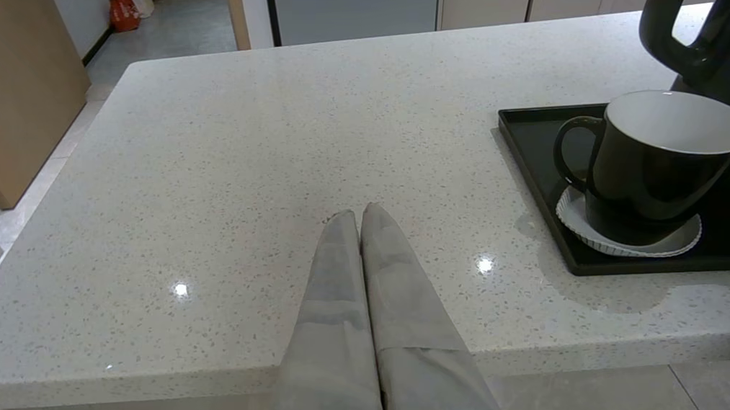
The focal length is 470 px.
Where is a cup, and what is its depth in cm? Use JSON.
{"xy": [671, 135], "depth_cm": 33.7}
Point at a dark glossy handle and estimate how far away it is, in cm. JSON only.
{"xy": [576, 182], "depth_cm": 39.1}
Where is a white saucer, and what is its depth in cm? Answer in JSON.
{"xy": [675, 245], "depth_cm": 36.6}
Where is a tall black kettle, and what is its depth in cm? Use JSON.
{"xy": [723, 65], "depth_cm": 38.1}
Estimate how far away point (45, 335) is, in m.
0.401
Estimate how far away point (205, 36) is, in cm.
358.5
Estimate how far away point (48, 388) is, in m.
0.371
